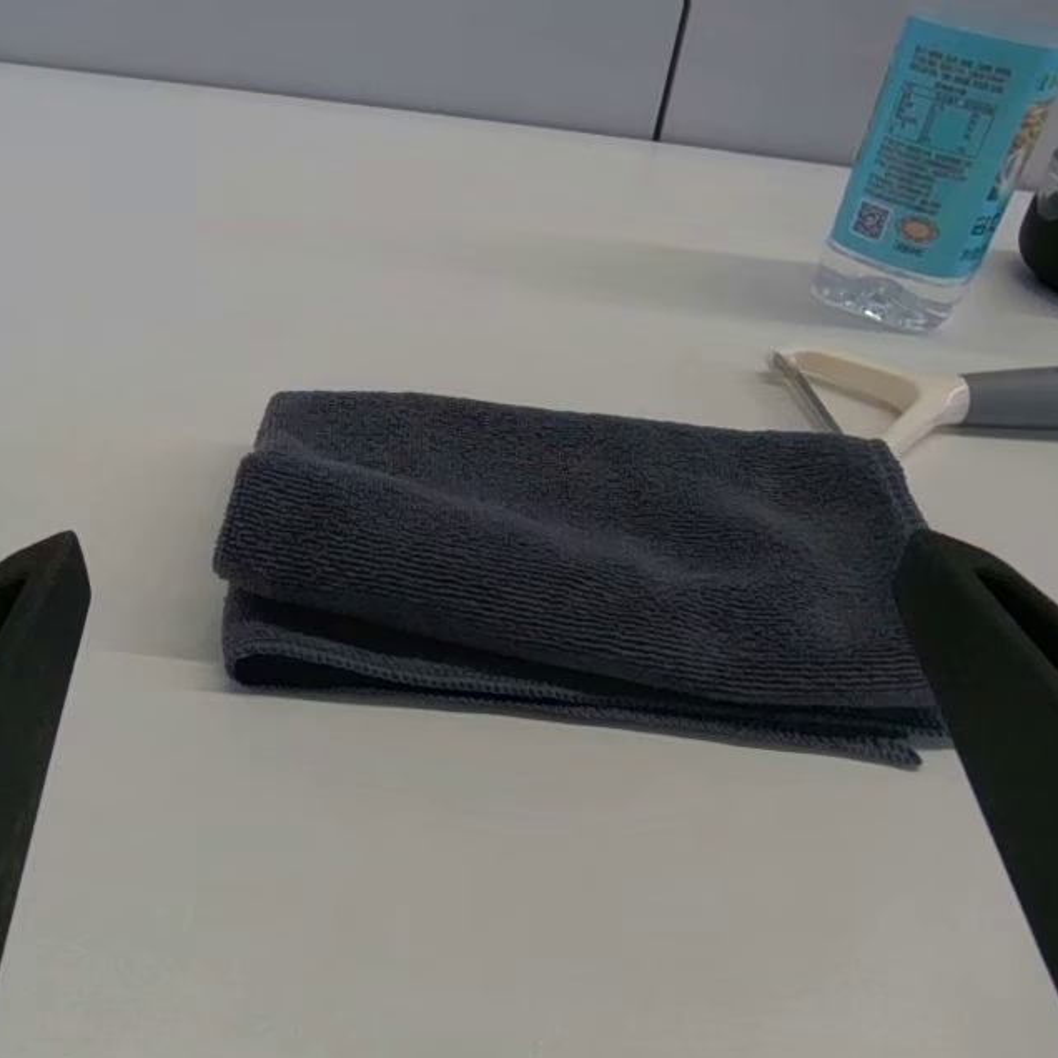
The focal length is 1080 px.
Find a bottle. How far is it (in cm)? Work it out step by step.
Pixel: (982, 60)
Edge pixels: (870, 120), (1019, 175)
Size in pixels = √((1019 - 870)² + (175 - 120)²) = 159 px
Actual size ≈ 5.6 cm
Depth = focal length · actual size / size in pixels = 1080 · 5.6 / 159 = 38.0 cm
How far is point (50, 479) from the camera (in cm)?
30.0
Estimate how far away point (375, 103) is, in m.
0.584
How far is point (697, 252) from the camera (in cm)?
47.0
